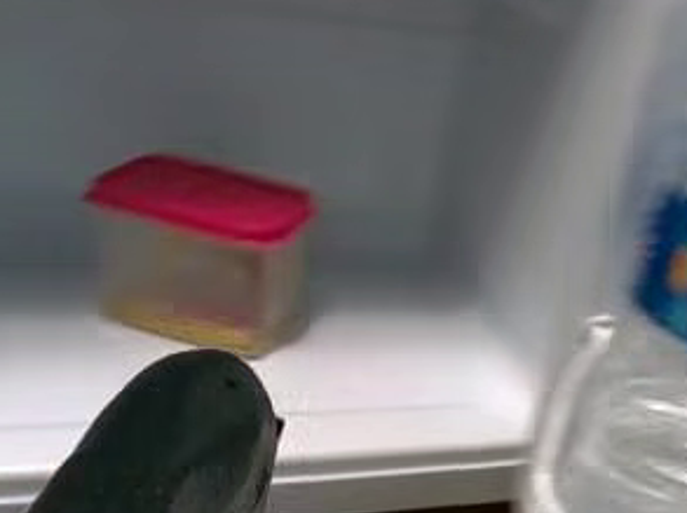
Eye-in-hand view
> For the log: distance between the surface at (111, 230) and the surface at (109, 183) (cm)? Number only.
2.2
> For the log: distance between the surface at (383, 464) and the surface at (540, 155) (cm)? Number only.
15.9
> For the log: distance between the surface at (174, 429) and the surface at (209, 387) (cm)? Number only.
1.0
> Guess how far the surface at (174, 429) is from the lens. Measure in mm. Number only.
80
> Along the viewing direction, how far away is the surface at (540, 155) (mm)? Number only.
435
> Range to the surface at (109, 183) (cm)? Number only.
44.6
